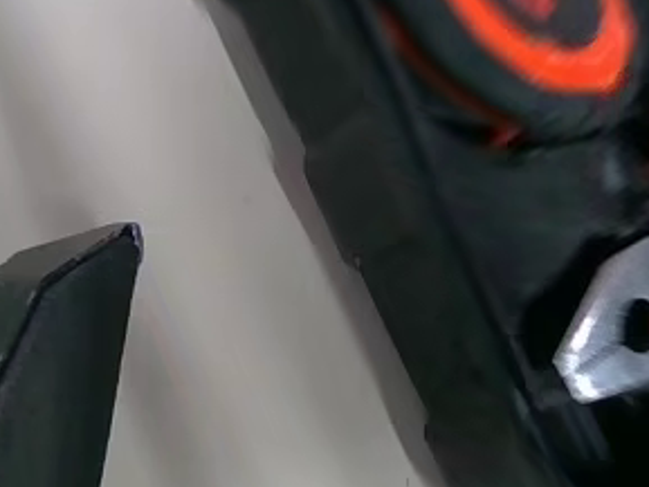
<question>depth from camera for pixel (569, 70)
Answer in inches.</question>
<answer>5.8</answer>
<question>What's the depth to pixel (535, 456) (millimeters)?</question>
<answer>124</answer>
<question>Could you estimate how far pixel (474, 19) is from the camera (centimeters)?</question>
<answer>13.9</answer>
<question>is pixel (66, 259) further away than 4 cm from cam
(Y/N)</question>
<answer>Y</answer>
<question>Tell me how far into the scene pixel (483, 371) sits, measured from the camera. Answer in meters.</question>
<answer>0.127</answer>
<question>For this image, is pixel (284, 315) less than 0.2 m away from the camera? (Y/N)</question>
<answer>Y</answer>
